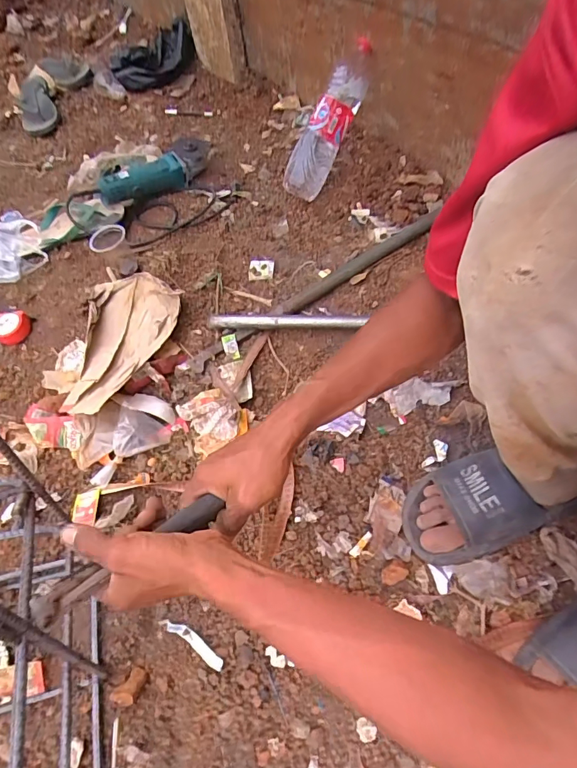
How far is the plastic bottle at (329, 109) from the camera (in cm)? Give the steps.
Endpoints: (368, 38), (294, 197)
True size ≈ 37.1 cm
Size in the image = √((368 - 294)² + (197 - 38)²) = 175 px
Focal length ≈ 440 px
Distance from the camera = focal length × true size / size in the image = 440 × 37.1 / 175 = 93.3 cm
